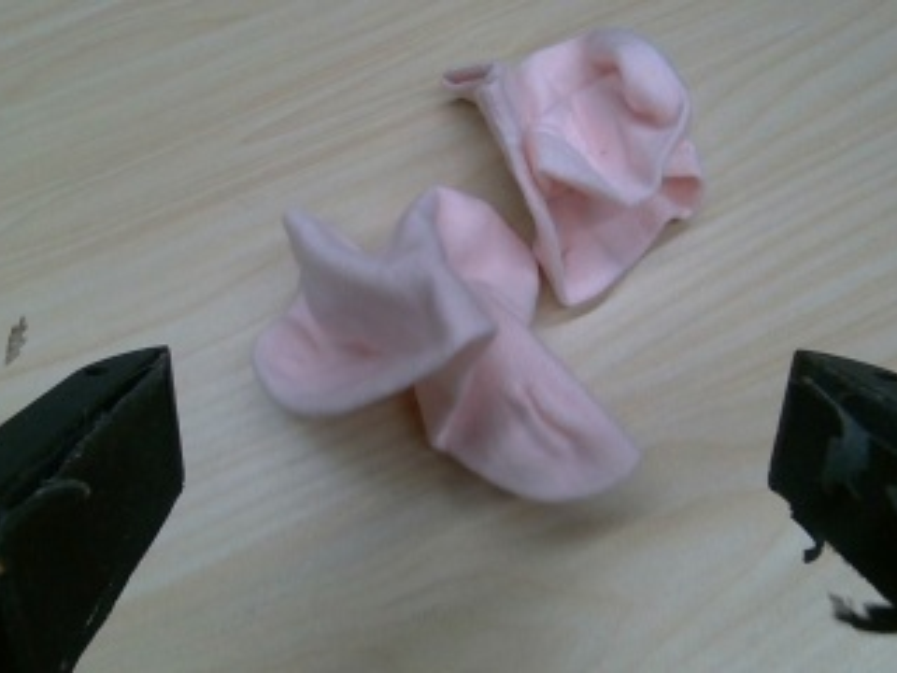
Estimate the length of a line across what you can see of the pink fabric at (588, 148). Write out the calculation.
True size ≈ 5.4 cm
Edges: (521, 185), (687, 97)
Apparent size = √((687 − 521)² + (185 − 97)²) = 188 px
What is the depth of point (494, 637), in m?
0.152
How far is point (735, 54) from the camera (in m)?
0.223
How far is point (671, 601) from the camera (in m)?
0.153
